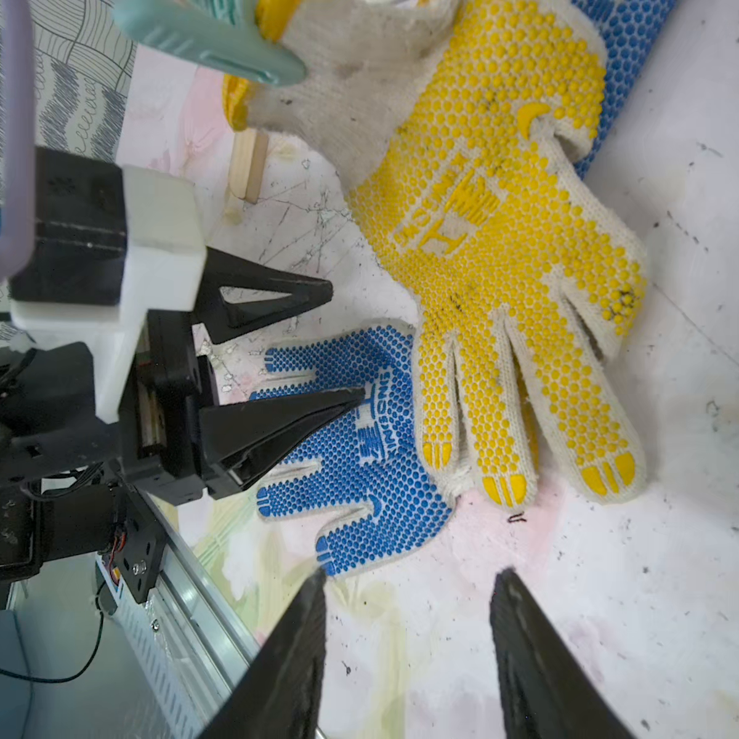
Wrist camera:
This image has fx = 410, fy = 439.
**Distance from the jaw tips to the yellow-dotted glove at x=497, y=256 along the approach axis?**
119 mm

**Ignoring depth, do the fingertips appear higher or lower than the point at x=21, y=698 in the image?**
higher

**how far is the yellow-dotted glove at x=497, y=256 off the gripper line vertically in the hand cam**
up 45 mm

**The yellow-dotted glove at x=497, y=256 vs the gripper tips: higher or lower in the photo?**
higher

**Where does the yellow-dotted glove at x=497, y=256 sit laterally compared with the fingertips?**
right 39 mm

